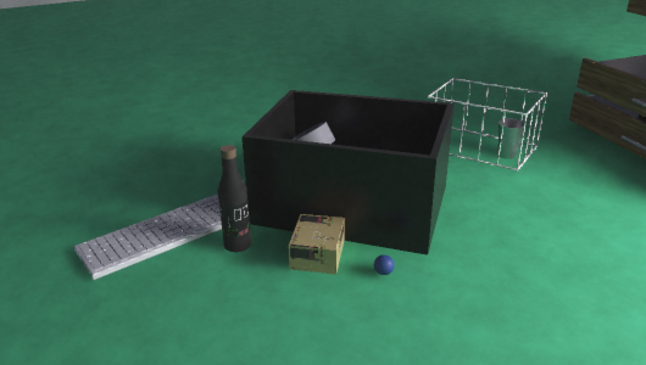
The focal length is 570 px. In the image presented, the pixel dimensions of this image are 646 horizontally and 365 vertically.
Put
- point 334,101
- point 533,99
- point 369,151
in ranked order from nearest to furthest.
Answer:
point 369,151 → point 334,101 → point 533,99

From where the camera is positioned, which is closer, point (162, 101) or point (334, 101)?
point (334, 101)

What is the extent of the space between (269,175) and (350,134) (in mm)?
304

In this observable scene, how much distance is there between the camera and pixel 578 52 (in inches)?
94.21

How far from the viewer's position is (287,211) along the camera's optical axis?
124.4 centimetres

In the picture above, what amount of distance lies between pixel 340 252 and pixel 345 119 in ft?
1.26

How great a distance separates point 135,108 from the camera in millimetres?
1955

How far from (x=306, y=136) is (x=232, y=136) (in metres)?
0.48

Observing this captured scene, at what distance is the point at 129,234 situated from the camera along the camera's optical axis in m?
1.23

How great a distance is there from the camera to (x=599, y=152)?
1592mm

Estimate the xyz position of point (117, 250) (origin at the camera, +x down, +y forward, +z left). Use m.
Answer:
(0.145, 1.177, 0.438)

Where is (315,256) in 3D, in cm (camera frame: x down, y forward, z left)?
(14.5, 111.9, 1.7)

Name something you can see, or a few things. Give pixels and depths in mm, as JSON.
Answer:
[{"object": "bottle", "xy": [233, 203], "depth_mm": 1141}, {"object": "keyboard", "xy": [150, 237], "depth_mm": 1218}, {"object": "cup", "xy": [510, 138], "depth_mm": 1531}, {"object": "box", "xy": [317, 243], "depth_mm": 1121}]

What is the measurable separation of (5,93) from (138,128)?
76.0 centimetres

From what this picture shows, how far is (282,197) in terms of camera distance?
4.039 feet

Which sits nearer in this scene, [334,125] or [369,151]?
[369,151]

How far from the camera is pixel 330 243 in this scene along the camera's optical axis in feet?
3.68

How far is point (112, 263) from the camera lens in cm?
114.1
